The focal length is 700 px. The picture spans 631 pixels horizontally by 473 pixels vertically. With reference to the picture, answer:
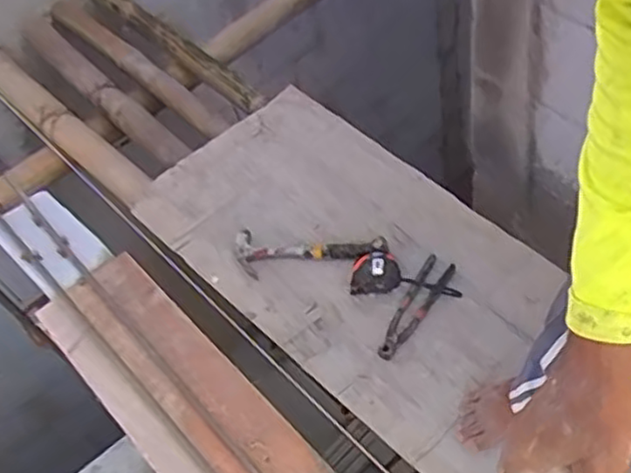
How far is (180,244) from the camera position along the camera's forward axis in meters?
1.347

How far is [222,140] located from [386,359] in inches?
24.41

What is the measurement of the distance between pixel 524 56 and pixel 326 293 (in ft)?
1.813

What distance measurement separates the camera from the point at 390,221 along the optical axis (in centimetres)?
131.2

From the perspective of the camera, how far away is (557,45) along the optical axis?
47.06 inches

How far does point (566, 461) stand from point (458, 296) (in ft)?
2.706

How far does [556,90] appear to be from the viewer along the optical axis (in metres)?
1.264

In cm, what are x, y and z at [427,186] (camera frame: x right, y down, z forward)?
(22.1, -9.2, 133.8)

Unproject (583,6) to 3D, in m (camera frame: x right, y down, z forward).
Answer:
(0.437, -0.368, 1.116)

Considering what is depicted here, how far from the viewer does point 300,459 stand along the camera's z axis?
1.880 feet

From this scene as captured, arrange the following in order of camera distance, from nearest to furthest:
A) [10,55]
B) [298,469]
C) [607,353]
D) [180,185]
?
1. [607,353]
2. [298,469]
3. [180,185]
4. [10,55]

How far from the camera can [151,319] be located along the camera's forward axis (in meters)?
0.694

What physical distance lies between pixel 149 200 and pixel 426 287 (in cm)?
58.3

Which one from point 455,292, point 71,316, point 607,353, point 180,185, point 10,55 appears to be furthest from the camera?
point 10,55

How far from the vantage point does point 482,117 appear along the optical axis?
1.439 metres

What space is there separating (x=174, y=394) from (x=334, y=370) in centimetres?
53.5

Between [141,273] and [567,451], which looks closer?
[567,451]

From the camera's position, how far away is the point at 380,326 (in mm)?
1184

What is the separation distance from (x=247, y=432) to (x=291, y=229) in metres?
0.754

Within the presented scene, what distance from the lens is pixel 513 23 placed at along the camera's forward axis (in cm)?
120.4

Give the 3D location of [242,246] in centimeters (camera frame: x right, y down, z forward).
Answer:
(-12.4, 2.4, 130.2)
